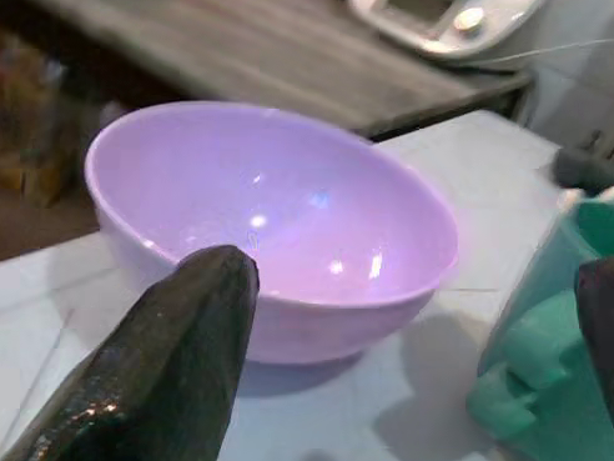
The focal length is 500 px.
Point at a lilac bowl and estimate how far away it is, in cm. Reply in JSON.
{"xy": [350, 237], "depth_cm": 25.6}
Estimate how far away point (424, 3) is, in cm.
79.2
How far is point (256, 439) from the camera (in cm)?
18.4
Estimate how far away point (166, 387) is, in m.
0.062
